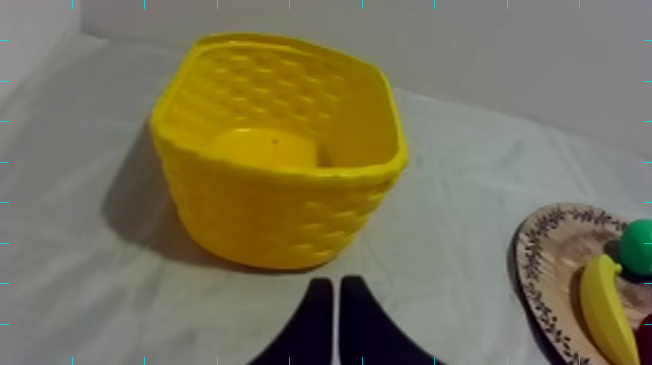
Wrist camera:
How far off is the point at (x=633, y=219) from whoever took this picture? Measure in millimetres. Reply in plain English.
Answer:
Approximately 582 millimetres.
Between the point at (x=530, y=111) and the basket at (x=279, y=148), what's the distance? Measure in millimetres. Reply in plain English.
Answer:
~471 millimetres
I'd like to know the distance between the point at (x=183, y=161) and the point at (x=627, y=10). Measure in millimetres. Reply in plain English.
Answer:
About 749 millimetres, straight-line.
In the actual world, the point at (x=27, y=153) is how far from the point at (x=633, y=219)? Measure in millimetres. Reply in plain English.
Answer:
About 801 millimetres, straight-line.
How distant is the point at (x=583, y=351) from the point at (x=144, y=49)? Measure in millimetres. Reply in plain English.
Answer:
Just about 684 millimetres.
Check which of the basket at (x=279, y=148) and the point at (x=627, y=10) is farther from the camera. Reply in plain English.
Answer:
It would be the point at (x=627, y=10).
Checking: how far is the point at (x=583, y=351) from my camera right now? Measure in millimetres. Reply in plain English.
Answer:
Around 350 millimetres.
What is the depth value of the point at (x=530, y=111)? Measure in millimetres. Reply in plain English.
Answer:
The camera is 735 millimetres from the point at (x=530, y=111).
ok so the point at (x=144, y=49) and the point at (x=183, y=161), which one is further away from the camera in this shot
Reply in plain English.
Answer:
The point at (x=144, y=49) is the farther one.
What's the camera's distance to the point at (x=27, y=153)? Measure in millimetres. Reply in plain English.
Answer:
It's 409 millimetres away.
